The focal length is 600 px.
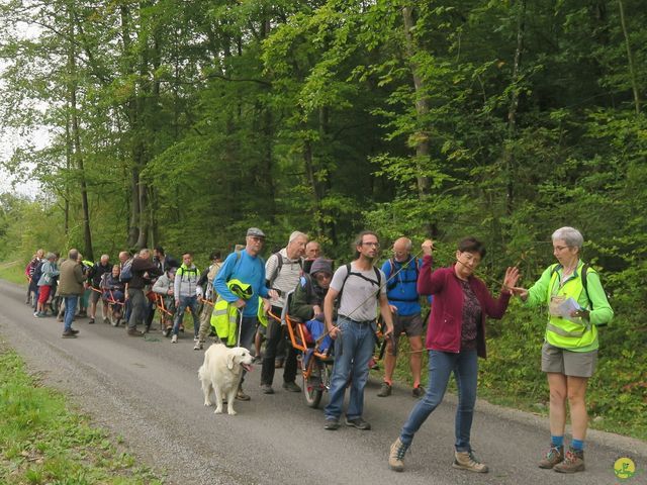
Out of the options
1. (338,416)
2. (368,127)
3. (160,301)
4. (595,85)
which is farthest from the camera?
(368,127)

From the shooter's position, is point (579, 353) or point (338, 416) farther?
point (338, 416)

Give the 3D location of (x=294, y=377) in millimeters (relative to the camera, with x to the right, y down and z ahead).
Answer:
(-421, 1973, 8734)

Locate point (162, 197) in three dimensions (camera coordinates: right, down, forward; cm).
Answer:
(-713, -199, 2644)

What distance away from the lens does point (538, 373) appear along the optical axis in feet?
27.7

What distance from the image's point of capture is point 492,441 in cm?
619

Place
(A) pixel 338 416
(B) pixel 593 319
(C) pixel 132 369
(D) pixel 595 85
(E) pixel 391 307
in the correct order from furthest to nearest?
(D) pixel 595 85 → (C) pixel 132 369 → (E) pixel 391 307 → (A) pixel 338 416 → (B) pixel 593 319

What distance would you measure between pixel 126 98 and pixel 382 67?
12206 millimetres

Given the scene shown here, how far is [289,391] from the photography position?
8539 mm

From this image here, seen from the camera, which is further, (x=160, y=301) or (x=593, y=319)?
(x=160, y=301)

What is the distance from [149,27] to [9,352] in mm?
13325

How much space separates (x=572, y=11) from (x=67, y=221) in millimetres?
33488

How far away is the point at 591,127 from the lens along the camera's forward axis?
10.3m

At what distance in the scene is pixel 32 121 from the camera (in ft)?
90.1

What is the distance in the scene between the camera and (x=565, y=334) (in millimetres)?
5234

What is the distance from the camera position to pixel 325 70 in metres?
14.2

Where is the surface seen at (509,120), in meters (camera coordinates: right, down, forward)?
(3.66, -2.41, 11.80)

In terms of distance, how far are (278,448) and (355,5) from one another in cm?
1053

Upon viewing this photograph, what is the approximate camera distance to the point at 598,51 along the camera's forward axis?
11.1 meters

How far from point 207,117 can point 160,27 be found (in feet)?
11.7

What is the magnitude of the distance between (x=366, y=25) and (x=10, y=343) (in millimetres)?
10159

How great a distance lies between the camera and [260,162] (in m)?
21.0

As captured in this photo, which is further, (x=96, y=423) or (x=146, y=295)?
(x=146, y=295)
